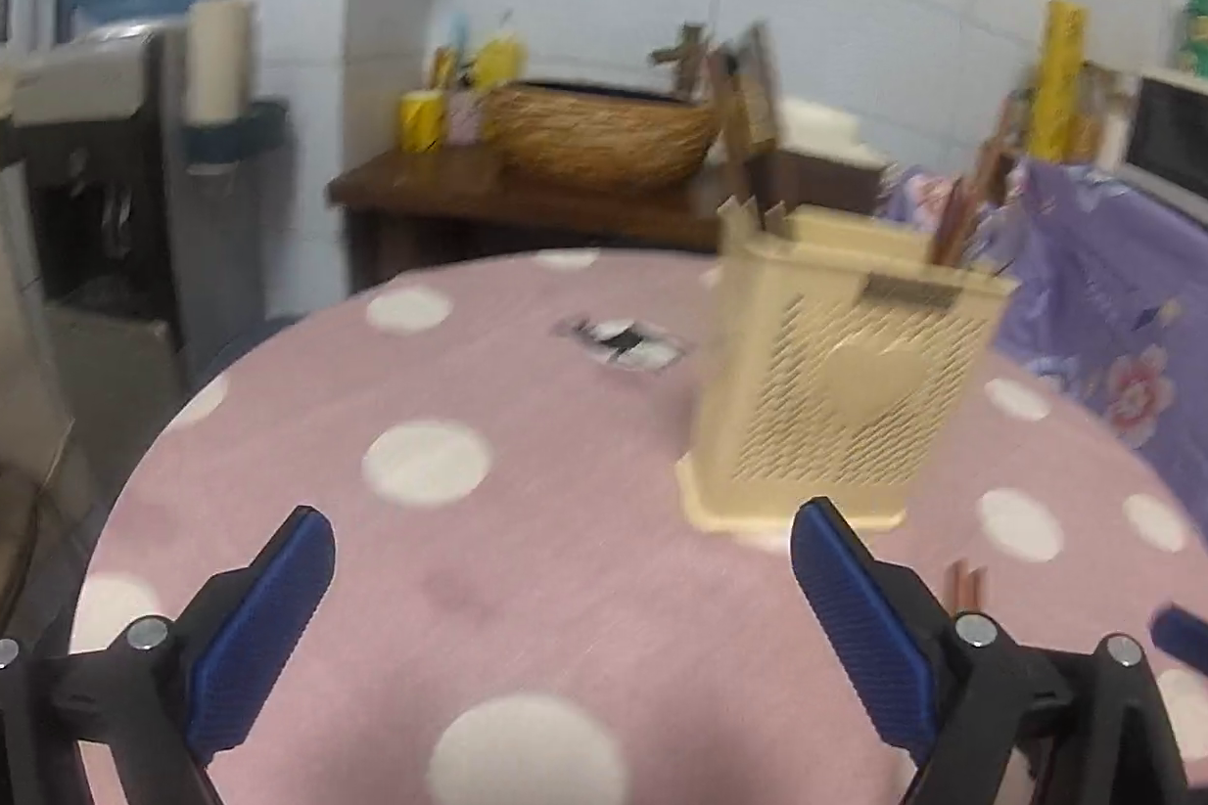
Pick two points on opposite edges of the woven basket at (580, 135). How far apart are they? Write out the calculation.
Real size ≈ 34.3 cm
Edges: (486, 124), (707, 151)
Apparent size = √((707 − 486)² + (151 − 124)²) = 223 px
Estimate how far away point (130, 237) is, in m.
0.68
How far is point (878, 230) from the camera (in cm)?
28.1
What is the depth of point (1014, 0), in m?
0.93
